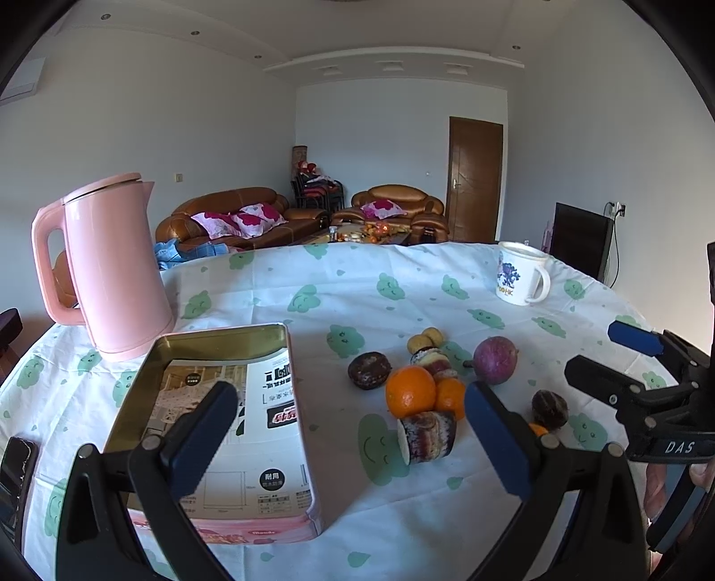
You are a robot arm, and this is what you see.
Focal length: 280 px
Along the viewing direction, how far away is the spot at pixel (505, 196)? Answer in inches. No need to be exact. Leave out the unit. 141
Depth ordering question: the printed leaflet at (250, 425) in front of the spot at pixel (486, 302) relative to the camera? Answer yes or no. yes
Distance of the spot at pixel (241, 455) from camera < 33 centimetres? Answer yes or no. yes
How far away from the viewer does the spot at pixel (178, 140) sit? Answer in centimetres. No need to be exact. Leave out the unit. 206
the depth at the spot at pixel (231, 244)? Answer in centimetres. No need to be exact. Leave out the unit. 200
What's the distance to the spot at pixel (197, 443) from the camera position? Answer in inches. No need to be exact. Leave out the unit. 3
